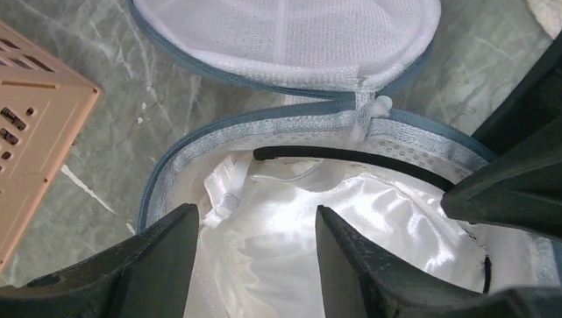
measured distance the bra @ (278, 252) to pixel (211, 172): 6.9 cm
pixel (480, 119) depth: 25.9 cm
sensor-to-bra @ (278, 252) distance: 21.5 cm
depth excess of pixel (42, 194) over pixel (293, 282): 6.9 cm
